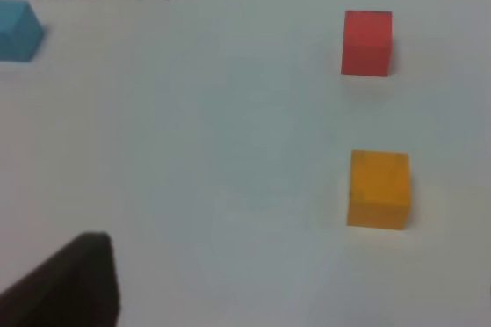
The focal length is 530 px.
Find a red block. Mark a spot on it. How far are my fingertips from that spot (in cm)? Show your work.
Where the fingertips would meet: pixel (294, 250), depth ≈ 12.0 cm
Red block: pixel (366, 42), depth ≈ 43.9 cm
Forward = object depth - fingertip depth = 43.9 - 12.0 = 31.9 cm
Right of the fingertips ≈ 6.6 cm
Down from the fingertips ≈ -9.1 cm
Straight-line distance = sqrt(forward^2 + right^2 + down^2) = sqrt(31.9^2 + 6.6^2 + (-9.1)^2) = 33.8 cm
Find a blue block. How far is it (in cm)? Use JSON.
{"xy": [18, 31], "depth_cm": 47.2}
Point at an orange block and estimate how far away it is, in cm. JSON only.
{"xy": [378, 188], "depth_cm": 35.7}
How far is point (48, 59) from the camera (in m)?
0.483
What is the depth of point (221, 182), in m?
0.400
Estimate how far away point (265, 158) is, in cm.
41.4
